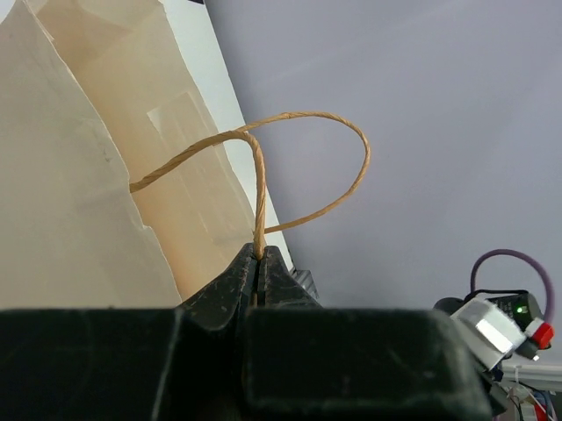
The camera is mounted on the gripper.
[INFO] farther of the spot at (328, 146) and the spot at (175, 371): the spot at (328, 146)
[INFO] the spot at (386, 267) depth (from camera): 847 mm
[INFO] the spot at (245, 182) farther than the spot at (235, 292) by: 706 mm
